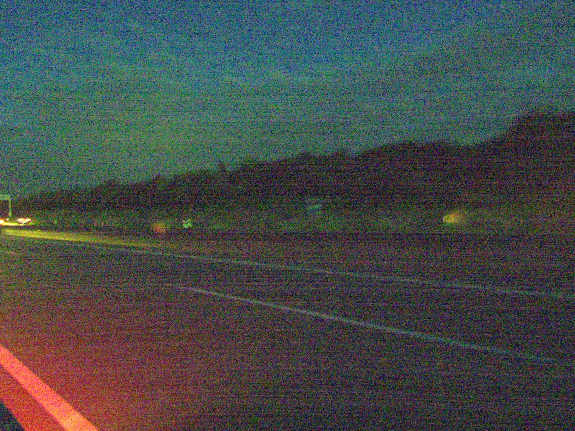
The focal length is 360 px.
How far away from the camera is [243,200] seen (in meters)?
48.8

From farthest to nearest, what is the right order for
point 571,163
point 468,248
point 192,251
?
point 571,163 > point 192,251 > point 468,248

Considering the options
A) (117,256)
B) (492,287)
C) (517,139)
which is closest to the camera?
(492,287)

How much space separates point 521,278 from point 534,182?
2572 cm

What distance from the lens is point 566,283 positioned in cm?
756

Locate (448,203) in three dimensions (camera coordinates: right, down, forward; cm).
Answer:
(1352, -99, 3103)

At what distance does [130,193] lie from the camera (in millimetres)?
67133

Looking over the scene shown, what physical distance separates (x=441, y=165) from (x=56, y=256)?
31589mm

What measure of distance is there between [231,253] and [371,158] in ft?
95.5

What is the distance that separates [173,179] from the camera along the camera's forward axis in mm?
63238

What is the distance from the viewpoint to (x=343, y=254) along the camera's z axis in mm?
11091

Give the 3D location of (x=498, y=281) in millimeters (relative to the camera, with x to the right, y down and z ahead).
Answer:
(4396, 1347, 7748)

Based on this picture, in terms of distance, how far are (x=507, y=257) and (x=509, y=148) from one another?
91.5ft

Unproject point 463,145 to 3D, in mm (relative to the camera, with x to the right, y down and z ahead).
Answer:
(15791, -6140, 33178)

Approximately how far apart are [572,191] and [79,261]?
3111 cm

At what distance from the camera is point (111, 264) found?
11.2 m

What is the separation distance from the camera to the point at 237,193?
49491mm

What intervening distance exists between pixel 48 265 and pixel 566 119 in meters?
36.5

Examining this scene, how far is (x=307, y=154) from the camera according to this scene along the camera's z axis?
1957 inches

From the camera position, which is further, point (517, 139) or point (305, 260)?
point (517, 139)

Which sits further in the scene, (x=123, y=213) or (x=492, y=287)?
(x=123, y=213)

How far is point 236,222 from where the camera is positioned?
4337 centimetres
